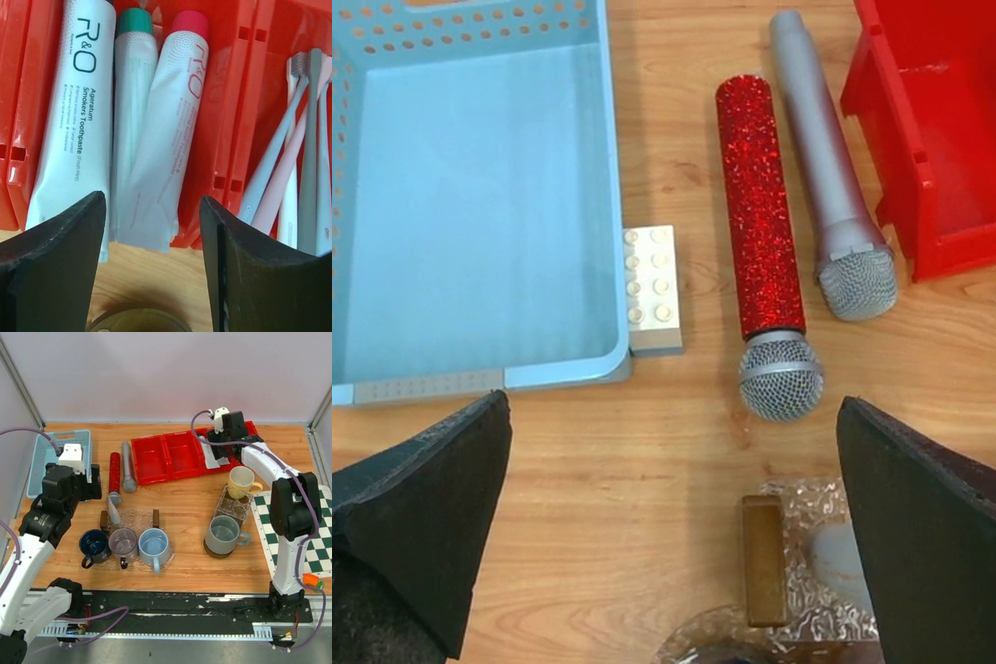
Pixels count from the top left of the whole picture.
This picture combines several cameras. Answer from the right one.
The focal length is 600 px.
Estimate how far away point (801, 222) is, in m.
0.41
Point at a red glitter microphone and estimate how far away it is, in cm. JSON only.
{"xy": [759, 207], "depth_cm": 37.4}
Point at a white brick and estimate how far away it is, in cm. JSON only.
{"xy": [652, 285], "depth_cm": 34.2}
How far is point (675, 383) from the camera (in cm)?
38.5
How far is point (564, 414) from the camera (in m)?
0.38
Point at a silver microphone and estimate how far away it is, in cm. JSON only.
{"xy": [828, 168], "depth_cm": 38.2}
